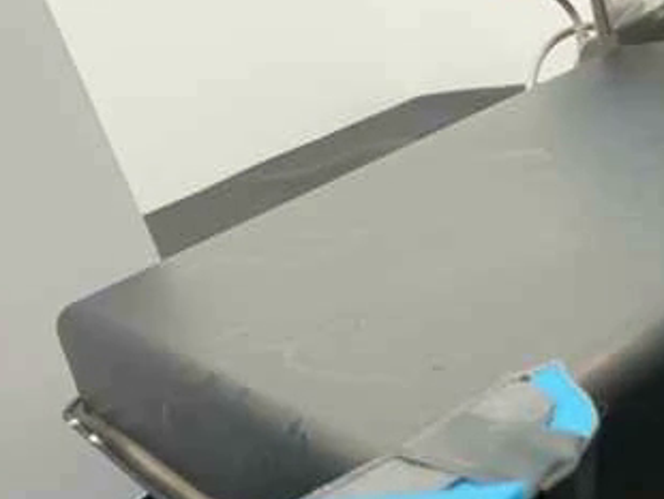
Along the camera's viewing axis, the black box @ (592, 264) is 10.7 inches out.
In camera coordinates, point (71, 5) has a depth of 53.4 inches.
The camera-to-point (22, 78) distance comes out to 18.3 inches.
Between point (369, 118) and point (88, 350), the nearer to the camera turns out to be point (88, 350).
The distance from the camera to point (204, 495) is 12.1 inches.
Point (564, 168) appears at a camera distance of 14.8 inches.
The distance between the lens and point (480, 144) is 18.3 inches.
